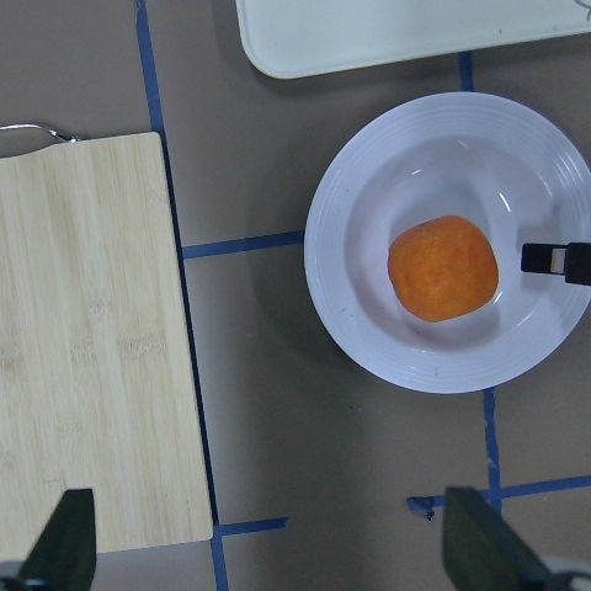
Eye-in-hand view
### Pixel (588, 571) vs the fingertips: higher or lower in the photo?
lower

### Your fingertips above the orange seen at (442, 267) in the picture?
no

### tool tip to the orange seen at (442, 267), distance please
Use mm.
289mm

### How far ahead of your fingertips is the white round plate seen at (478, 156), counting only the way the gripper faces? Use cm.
28.6cm

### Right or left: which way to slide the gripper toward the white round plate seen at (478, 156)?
right

